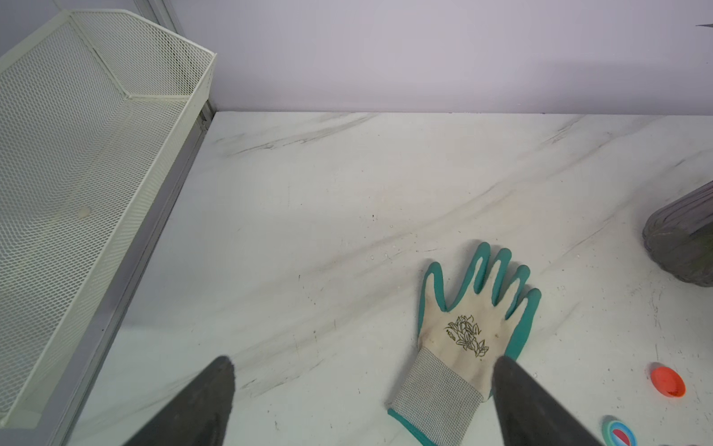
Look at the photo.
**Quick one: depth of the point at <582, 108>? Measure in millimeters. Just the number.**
548

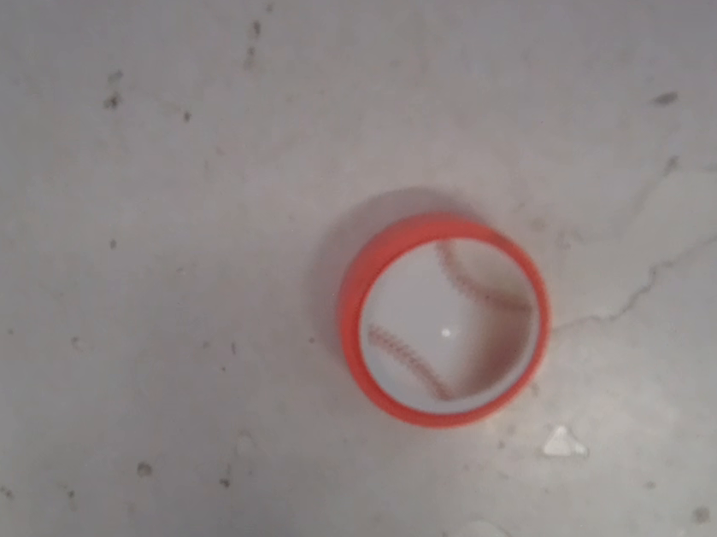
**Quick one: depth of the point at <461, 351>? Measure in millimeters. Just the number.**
79

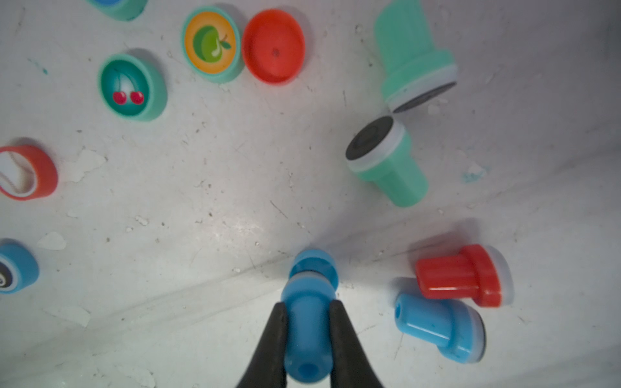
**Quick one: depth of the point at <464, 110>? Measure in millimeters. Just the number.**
101

